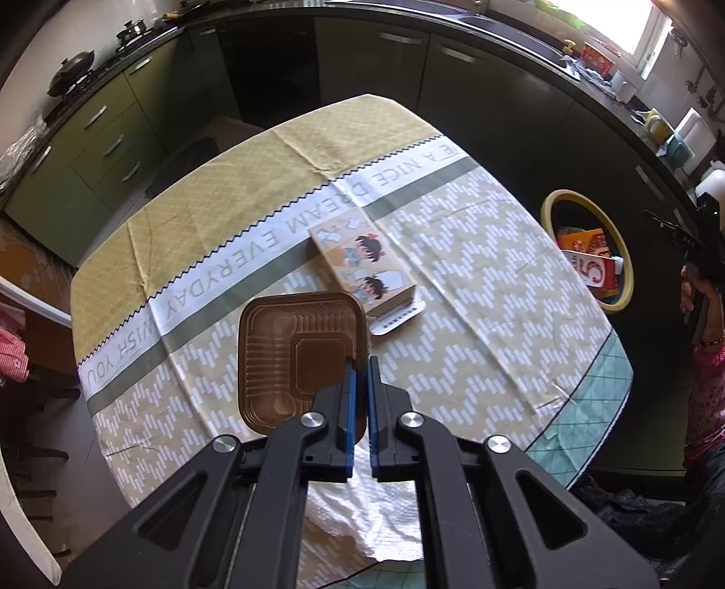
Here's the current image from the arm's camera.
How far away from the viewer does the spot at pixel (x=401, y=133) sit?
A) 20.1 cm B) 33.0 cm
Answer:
B) 33.0 cm
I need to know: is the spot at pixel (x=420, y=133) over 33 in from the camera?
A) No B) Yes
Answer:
A) No
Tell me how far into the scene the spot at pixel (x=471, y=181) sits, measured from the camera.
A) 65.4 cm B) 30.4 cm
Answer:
B) 30.4 cm
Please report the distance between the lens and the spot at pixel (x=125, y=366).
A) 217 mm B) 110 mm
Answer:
A) 217 mm
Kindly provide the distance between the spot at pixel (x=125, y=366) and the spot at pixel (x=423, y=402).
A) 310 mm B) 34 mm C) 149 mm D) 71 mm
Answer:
A) 310 mm
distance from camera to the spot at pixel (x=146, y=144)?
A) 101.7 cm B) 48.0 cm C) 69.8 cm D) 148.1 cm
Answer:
A) 101.7 cm
